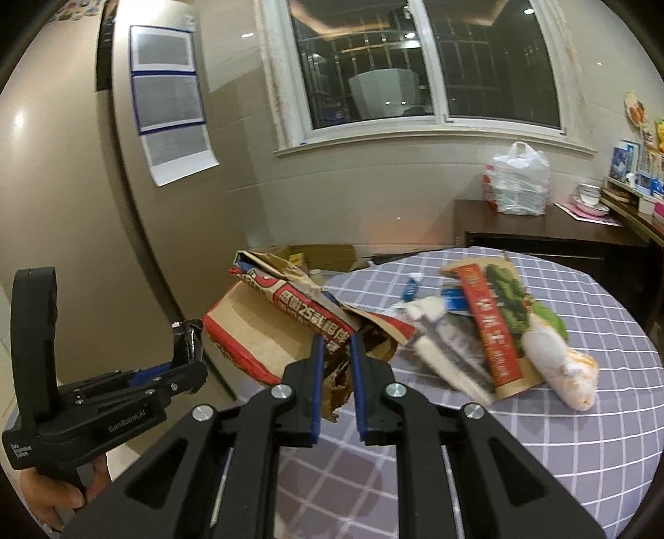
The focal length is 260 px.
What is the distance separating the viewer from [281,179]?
1.249 meters

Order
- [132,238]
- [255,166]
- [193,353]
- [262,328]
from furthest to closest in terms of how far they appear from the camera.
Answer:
[255,166], [132,238], [193,353], [262,328]

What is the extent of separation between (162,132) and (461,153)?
3.724 feet

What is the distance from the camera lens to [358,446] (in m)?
0.192

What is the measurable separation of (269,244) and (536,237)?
1356 millimetres

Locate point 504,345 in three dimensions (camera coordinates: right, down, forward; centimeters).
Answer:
(16.7, 6.6, 20.3)

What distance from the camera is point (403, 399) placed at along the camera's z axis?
0.232ft

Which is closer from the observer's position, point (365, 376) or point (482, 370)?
point (365, 376)

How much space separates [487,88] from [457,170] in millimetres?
477

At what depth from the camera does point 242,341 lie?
13.5cm

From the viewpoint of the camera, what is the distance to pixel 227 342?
137 mm

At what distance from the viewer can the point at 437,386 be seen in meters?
0.231

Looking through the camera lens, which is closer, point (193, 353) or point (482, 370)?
point (193, 353)

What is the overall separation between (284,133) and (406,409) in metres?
1.301

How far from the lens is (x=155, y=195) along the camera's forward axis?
0.592 metres

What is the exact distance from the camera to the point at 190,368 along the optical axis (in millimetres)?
162

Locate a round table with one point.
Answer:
(540,456)

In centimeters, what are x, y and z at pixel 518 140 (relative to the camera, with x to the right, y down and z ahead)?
(79.9, -59.0, 76.8)

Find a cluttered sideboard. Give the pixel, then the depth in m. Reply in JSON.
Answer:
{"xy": [540, 232], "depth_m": 0.610}
